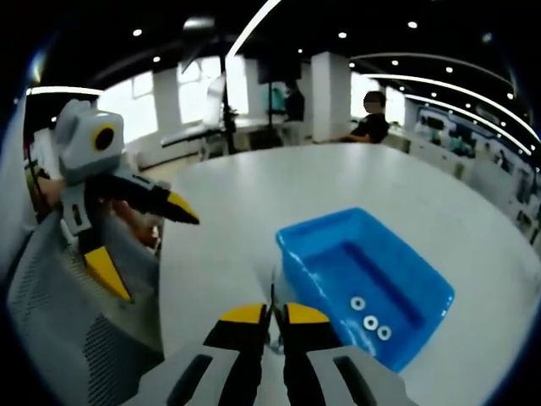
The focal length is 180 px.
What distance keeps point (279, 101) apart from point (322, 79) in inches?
95.76

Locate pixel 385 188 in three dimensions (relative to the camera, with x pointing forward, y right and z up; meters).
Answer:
(0.388, 0.285, 0.071)

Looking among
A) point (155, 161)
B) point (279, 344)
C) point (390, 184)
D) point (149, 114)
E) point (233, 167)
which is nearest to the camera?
point (279, 344)

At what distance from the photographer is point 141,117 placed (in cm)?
263.6

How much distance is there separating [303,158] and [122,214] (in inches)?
37.91

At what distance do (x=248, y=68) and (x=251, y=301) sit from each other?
14.294 feet

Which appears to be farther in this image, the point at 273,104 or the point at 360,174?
the point at 273,104

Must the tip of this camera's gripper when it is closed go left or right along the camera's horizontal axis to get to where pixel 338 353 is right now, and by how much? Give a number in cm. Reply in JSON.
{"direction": "right", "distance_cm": 2.0}

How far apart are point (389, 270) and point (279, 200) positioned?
0.233 meters

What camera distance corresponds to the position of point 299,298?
0.561 ft

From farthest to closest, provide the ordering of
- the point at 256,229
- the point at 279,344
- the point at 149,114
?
the point at 149,114, the point at 256,229, the point at 279,344

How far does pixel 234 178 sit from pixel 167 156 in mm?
3906

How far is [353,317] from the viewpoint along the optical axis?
0.475 ft

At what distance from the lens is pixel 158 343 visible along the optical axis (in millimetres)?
122

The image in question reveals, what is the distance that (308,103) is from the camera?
363.6 centimetres

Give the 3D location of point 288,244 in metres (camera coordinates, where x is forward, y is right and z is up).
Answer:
(0.192, 0.017, -0.031)

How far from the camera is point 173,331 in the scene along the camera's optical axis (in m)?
0.134

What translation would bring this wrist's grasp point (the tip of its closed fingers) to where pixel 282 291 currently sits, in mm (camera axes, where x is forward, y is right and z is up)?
(56, 6, -20)

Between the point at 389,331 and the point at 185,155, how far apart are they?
4.272 metres

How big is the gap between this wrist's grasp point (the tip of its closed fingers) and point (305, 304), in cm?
5.4

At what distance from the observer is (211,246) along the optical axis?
0.794ft

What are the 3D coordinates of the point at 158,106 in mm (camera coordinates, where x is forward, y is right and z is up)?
(2698, -2448, 2344)

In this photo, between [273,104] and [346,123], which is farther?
[346,123]

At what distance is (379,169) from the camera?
1.666ft

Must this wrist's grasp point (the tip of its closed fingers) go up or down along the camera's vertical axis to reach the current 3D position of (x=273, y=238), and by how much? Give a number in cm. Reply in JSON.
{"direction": "up", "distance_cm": 3.0}

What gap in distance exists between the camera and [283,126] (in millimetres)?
1945

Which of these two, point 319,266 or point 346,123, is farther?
point 346,123
